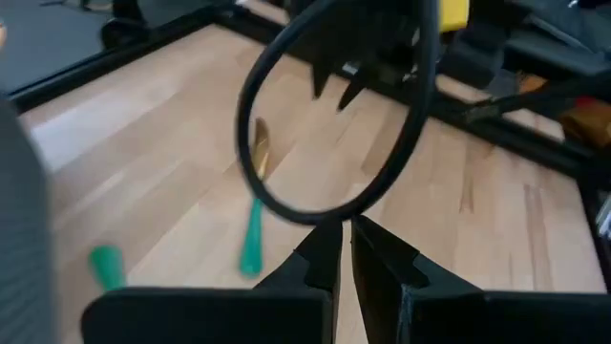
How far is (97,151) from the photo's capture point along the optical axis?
348 mm

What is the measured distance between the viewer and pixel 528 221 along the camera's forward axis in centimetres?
42.5

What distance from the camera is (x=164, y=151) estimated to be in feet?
1.209

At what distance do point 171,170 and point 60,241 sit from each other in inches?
4.75

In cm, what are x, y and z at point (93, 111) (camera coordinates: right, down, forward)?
(-27.2, -8.0, 38.7)

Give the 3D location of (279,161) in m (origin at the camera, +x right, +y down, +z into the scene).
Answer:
(-0.037, -0.017, 0.396)

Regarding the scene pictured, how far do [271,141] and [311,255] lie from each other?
35.5 cm

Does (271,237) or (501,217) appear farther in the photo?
(501,217)

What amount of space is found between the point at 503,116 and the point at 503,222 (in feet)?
0.829

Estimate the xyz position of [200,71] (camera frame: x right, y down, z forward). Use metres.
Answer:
(-0.171, -0.165, 0.491)

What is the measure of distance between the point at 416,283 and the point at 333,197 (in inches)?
12.52

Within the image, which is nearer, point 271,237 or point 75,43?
point 271,237

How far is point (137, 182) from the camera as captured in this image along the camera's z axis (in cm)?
33.1

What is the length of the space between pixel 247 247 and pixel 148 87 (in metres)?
0.291

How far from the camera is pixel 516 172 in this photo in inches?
19.46

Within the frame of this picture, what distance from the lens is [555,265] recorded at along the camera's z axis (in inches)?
15.01

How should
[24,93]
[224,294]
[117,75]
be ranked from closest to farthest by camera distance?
[224,294]
[24,93]
[117,75]

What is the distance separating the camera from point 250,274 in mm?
291

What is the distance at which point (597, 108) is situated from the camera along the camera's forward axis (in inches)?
45.20

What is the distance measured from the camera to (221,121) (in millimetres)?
423

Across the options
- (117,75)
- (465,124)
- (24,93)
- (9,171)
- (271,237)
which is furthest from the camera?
(465,124)

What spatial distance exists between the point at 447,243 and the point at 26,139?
440 millimetres

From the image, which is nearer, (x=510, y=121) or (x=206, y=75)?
(x=206, y=75)
